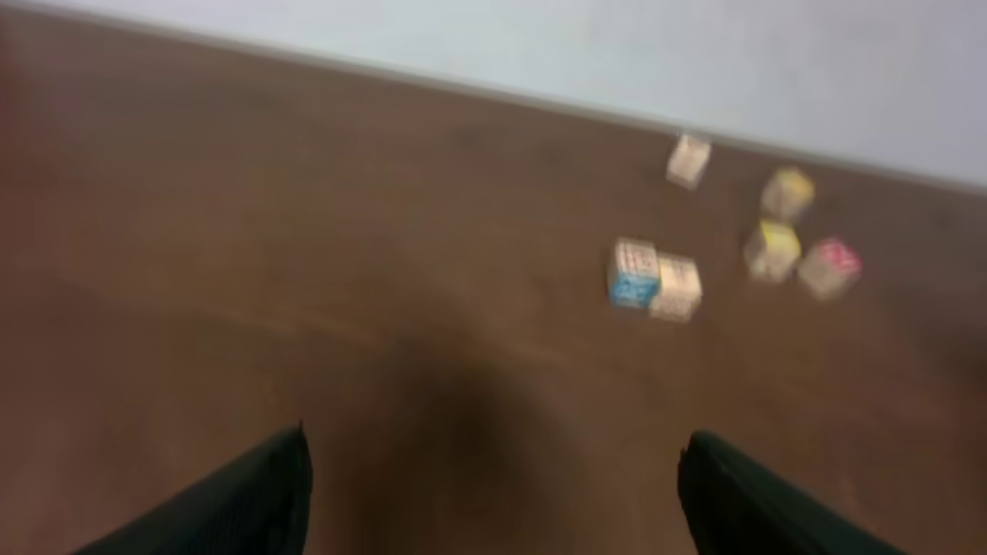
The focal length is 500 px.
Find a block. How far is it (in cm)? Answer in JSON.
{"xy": [773, 252], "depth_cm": 41.5}
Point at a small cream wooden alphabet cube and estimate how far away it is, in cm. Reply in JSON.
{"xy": [690, 154], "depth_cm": 48.7}
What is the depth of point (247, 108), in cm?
46.4
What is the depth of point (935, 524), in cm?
30.6
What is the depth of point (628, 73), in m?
0.532
